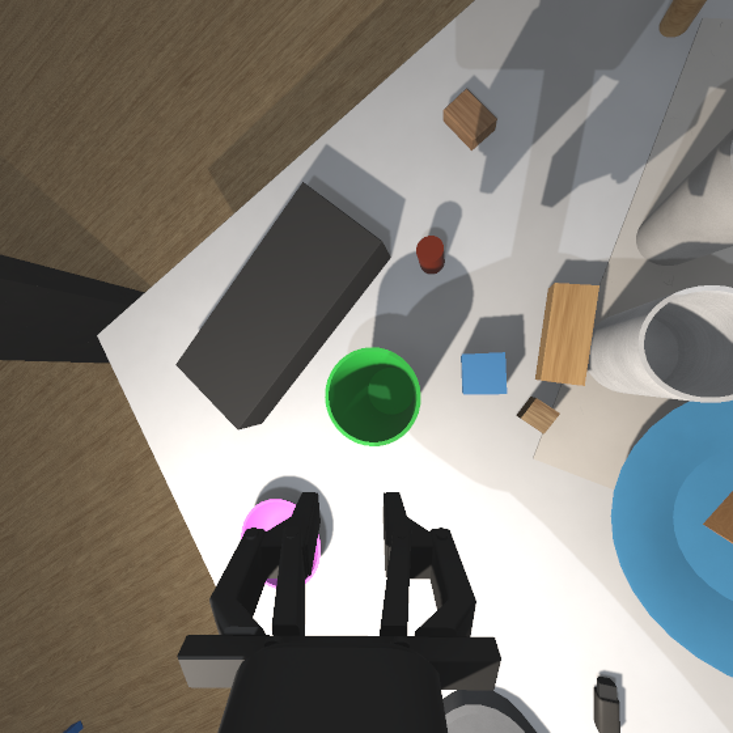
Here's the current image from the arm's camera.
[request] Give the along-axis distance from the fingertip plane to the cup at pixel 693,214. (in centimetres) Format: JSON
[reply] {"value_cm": 11}
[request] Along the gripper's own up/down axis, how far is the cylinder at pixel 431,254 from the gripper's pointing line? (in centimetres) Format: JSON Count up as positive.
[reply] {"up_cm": 10}
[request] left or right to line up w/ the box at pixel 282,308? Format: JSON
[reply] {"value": "left"}
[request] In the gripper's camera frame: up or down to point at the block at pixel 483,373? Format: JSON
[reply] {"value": "up"}
